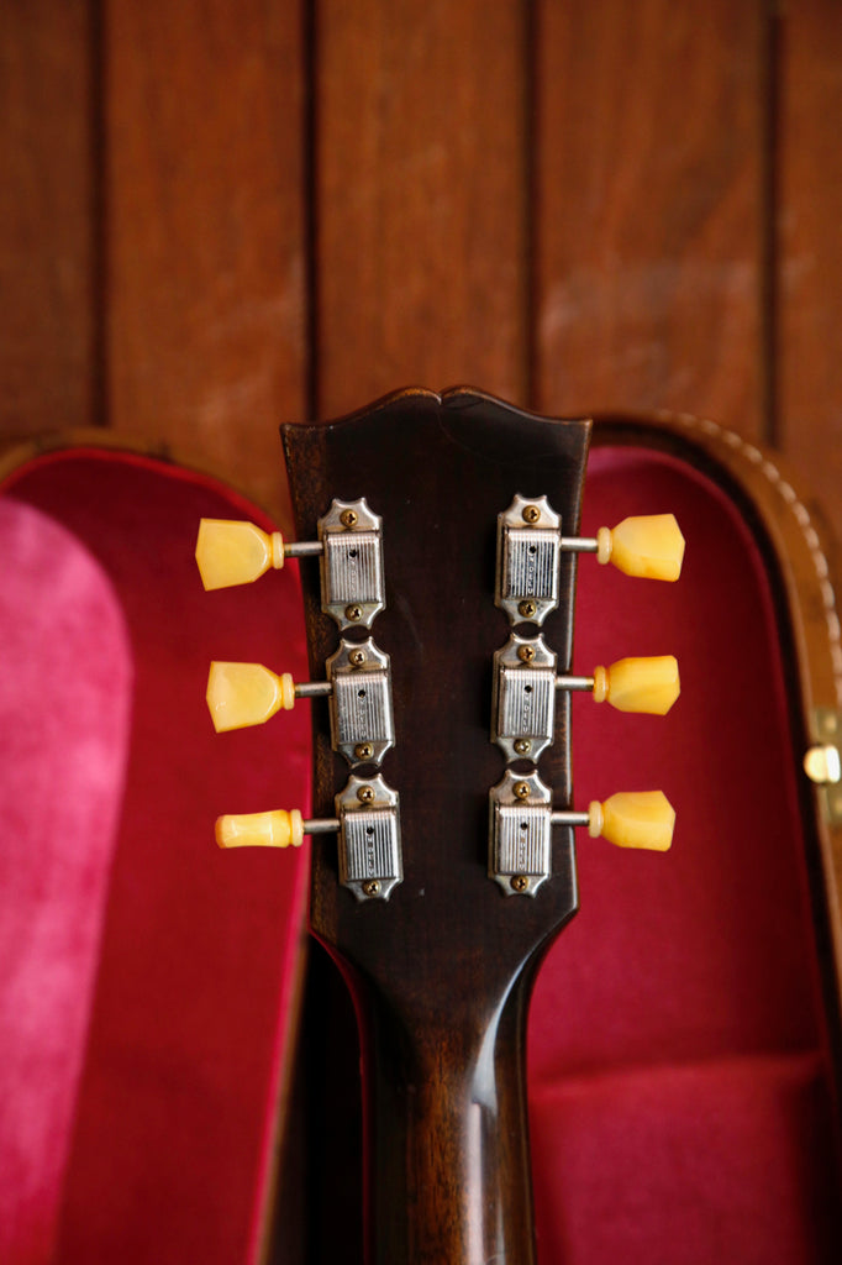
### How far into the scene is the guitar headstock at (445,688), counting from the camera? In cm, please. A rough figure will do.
approx. 39 cm

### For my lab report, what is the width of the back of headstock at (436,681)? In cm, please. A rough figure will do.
approx. 7 cm

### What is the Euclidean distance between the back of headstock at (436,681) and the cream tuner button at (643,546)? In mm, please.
approx. 66 mm

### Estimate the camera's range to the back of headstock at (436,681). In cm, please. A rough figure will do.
approx. 39 cm

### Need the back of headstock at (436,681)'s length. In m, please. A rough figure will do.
approx. 0.16 m

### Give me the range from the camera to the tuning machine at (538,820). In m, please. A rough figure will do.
approx. 0.38 m

